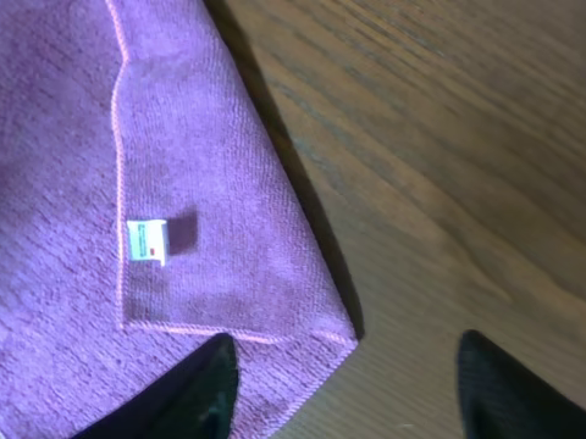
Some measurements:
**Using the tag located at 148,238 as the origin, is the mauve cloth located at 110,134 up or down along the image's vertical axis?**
Up

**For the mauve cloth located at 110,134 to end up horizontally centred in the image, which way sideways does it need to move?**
Right

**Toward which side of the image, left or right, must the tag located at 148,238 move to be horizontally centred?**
Right

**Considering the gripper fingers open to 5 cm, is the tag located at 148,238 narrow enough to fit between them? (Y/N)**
Y

